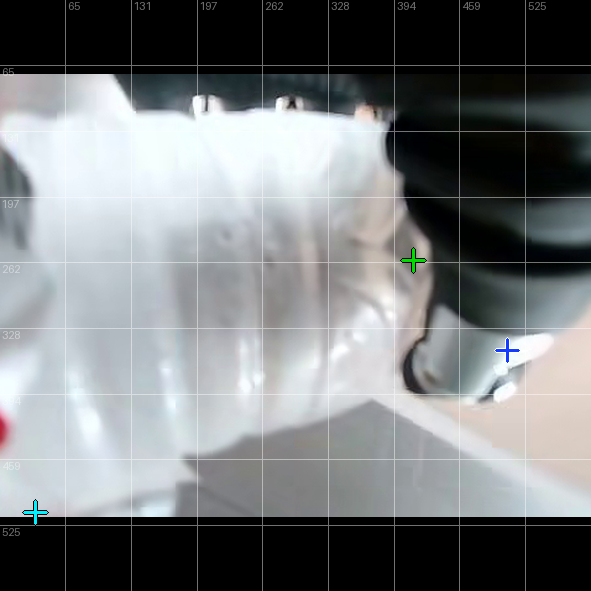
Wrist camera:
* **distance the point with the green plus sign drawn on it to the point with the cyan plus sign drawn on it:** 16.0 cm
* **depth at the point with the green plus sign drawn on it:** 14.2 cm
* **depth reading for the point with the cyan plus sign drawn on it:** 12.9 cm
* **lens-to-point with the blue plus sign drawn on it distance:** 8.6 cm
